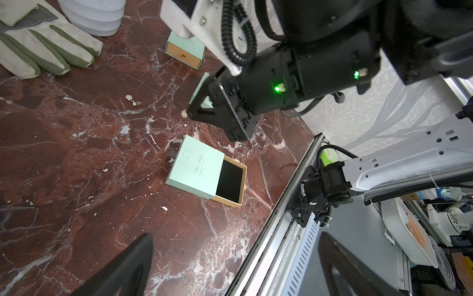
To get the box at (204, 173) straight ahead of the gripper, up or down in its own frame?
In the gripper's frame, pointing straight at the box at (204, 173) requires the gripper to move down.
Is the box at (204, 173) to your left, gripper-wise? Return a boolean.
True
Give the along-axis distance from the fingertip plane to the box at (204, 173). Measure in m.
For the fingertips to be even with the box at (204, 173), the arm must advance 0.208 m.
